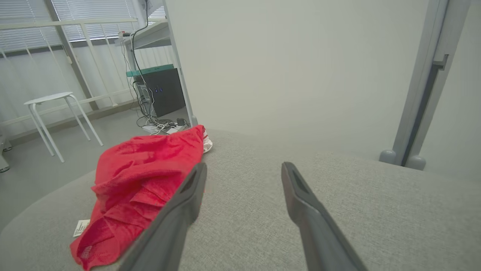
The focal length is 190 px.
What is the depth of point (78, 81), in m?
2.095
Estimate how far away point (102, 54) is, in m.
2.171
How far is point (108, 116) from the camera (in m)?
2.252
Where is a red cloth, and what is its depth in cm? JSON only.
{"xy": [144, 168], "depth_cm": 22.2}
